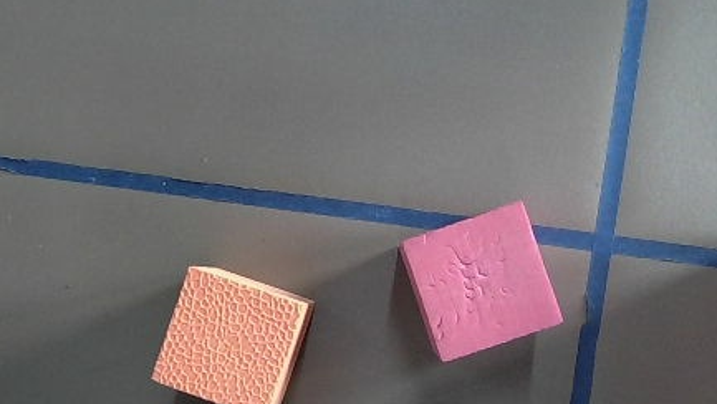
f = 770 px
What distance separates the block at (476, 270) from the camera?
roughly 362 millimeters
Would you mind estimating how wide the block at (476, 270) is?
roughly 60 millimeters
